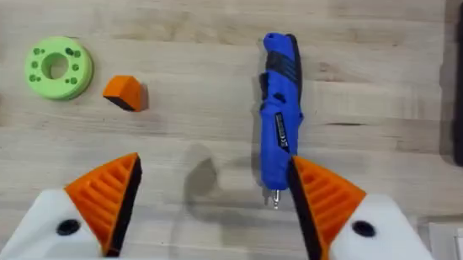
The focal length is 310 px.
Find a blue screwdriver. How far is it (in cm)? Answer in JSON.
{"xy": [281, 80], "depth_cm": 38.8}
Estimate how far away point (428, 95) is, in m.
0.418
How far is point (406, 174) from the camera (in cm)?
40.9
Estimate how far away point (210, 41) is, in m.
0.436
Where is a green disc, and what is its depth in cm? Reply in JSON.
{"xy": [58, 49], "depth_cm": 42.2}
